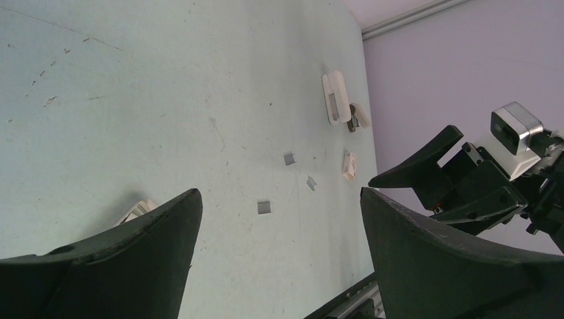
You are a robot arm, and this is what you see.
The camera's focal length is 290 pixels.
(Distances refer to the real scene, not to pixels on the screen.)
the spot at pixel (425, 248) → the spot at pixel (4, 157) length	9.5 in
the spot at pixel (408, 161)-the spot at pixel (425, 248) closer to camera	The spot at pixel (425, 248)
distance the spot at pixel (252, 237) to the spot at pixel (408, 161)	8.6 in
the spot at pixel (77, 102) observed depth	8.5 in
